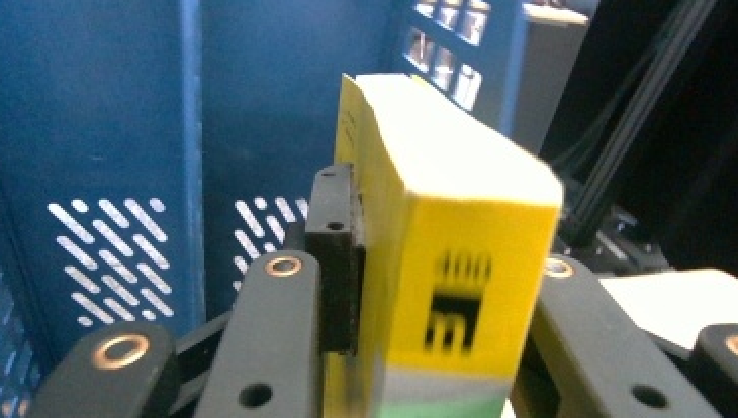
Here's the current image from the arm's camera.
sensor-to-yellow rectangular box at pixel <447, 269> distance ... 6 cm
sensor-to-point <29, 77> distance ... 16 cm
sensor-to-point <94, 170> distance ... 19 cm
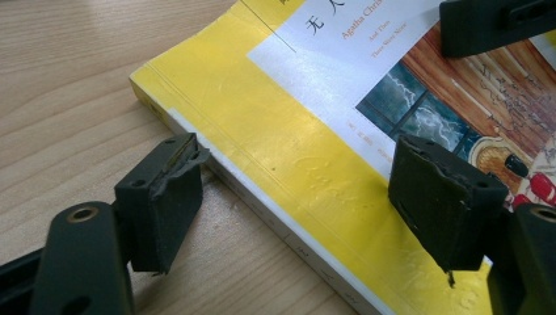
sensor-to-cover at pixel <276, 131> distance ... 10 cm
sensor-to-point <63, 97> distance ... 11 cm
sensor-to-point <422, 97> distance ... 12 cm
